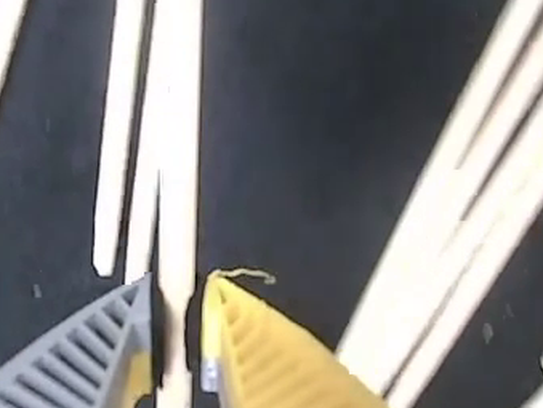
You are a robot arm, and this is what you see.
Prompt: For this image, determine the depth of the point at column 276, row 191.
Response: 19.2 cm

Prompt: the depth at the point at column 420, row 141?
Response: 19.2 cm

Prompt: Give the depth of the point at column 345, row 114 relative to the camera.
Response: 18.7 cm

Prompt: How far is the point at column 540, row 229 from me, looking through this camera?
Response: 20.3 cm

